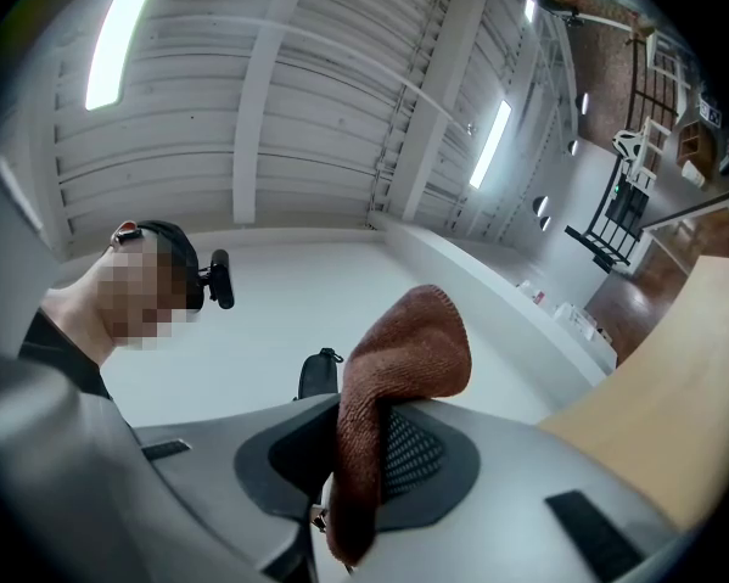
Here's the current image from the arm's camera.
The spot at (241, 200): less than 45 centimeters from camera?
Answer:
Nope
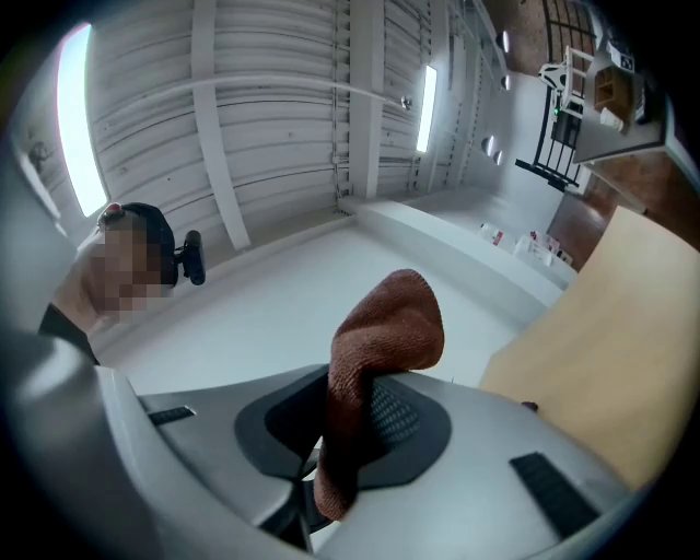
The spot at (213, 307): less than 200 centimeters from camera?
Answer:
Yep
